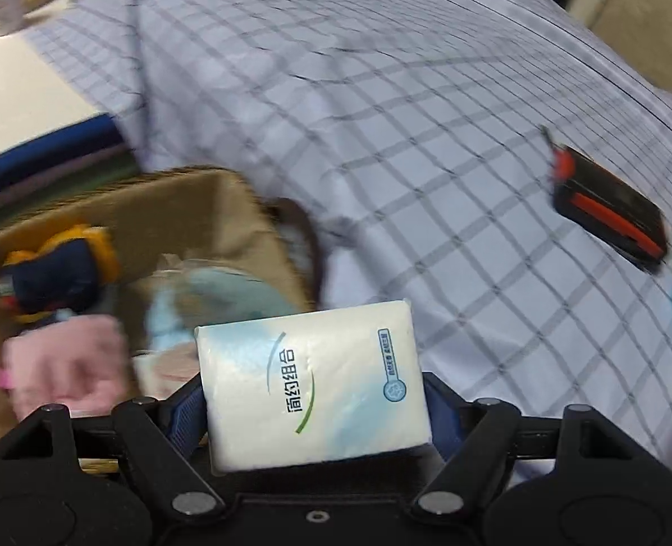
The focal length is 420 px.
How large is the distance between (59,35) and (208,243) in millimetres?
442

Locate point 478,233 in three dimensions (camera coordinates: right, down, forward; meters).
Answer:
(0.091, -0.025, 0.257)

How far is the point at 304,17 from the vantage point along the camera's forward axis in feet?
1.244

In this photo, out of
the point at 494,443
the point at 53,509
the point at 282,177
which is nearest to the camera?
the point at 53,509

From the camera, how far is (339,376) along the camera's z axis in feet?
0.405

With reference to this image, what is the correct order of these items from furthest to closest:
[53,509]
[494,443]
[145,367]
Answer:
1. [145,367]
2. [494,443]
3. [53,509]

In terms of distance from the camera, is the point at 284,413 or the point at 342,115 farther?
the point at 342,115

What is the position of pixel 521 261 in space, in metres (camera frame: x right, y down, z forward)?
(0.120, -0.008, 0.253)

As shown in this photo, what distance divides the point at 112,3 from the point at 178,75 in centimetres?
25.5

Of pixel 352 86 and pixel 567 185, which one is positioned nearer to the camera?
pixel 567 185

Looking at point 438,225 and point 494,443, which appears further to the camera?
point 438,225

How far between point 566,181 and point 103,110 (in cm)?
42.4

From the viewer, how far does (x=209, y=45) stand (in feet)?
1.099

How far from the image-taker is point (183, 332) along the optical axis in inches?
11.16

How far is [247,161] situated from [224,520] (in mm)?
278

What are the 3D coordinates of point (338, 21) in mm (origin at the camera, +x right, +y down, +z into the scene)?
(5, -267, 388)

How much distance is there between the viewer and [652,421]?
21.1cm

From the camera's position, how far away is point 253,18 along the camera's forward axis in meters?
0.362

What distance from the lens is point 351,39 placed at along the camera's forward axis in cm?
35.0

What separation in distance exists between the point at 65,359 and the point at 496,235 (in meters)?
0.277

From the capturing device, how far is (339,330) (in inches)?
5.04

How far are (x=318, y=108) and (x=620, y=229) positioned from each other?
9.49 inches

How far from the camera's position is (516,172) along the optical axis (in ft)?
0.959
